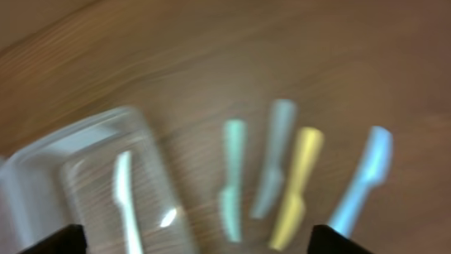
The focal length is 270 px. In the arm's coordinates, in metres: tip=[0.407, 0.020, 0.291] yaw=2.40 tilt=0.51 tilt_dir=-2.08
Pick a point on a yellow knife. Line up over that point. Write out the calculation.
Yellow knife: at (309, 141)
Spot straight below the gripper: (219, 178)
Offset right in the image ≈ 0.126 m
Offset up in the image ≈ 0.053 m
Image right, in the arm's axes = (cos(yaw), sin(yaw)) = (cos(2.40), sin(2.40)) = (-0.737, 0.675)
Image up, in the arm's axes = (-sin(yaw), cos(yaw)) = (-0.675, -0.737)
Move = offset right × image right + offset up × image up = 0.126 × (-0.737, 0.675) + 0.053 × (-0.675, -0.737) = (-0.129, 0.046) m
Goal = tip + move = (0.407, 0.020) + (-0.129, 0.046) = (0.278, 0.066) m
Distance to move = √((-0.129)² + 0.046²) = 0.137 m
Already lined up (within 0.02 m)? 0.137 ≥ 0.02, so no
